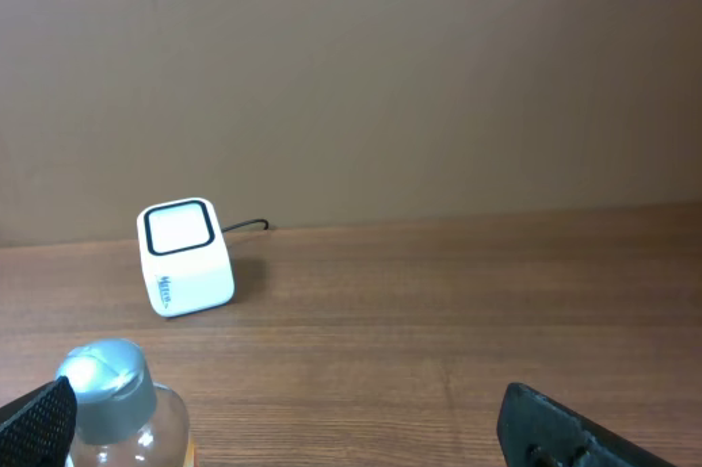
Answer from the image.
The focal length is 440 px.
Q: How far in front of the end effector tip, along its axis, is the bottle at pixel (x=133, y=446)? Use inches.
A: 1.5 in
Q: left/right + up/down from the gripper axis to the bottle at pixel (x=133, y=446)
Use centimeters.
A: 5.5 cm left and 5.9 cm down
